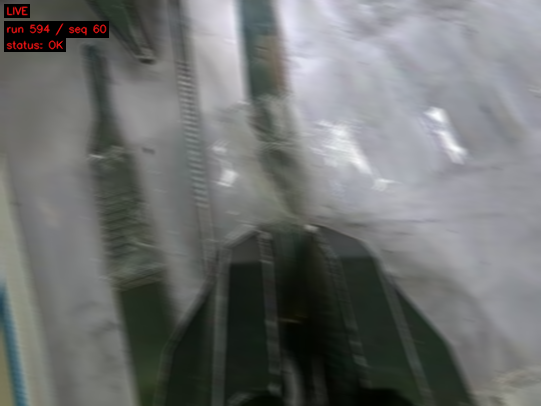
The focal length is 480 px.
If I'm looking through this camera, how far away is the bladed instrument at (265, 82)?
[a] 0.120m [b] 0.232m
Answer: a
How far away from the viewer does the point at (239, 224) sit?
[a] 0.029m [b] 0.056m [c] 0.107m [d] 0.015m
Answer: c
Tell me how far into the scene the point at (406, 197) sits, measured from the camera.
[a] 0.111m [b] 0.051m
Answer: a
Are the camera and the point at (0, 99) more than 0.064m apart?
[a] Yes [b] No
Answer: a
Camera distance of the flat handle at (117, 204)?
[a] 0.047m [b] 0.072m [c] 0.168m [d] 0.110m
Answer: d
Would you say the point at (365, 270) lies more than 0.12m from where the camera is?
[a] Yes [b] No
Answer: b
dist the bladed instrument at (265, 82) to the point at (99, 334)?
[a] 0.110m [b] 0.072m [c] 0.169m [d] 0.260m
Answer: b
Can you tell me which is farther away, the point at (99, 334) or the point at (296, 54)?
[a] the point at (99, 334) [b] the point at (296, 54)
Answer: b
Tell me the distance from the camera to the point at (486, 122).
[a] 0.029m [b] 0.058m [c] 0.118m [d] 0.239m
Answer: c
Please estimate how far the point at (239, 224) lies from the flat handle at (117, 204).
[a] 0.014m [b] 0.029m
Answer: b
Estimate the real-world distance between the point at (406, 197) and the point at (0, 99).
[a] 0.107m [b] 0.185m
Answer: a
